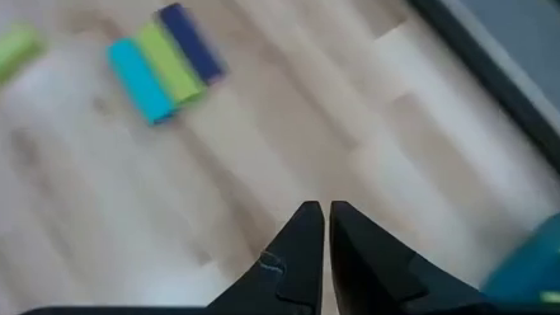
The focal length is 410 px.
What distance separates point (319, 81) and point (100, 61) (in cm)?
18.6

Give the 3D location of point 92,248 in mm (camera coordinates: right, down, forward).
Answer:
(-141, 68, 315)

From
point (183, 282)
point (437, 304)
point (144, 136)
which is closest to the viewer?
point (437, 304)

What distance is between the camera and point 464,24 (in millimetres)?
363

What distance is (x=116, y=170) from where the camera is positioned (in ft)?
1.084

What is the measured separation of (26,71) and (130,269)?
0.613 feet

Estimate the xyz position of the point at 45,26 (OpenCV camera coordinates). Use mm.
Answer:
(-201, -113, 357)

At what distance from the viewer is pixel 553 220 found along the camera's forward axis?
1.072ft

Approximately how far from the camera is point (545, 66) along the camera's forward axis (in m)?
1.319

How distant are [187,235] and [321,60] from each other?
18.6cm

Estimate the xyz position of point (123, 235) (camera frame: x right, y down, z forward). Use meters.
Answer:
(-0.119, 0.059, 0.319)

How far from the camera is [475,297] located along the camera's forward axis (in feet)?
0.197

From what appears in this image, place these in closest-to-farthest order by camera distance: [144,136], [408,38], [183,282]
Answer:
[183,282]
[144,136]
[408,38]

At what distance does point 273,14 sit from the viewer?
37.1 cm

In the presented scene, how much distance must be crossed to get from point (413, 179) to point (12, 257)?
12.43 inches

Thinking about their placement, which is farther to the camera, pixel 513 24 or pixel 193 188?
pixel 513 24

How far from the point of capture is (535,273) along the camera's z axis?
0.875ft

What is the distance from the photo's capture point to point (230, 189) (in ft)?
1.088

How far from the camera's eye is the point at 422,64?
0.367 m

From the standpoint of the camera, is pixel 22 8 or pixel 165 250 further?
pixel 22 8

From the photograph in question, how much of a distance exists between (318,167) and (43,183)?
0.215 metres

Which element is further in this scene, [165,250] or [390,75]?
[390,75]
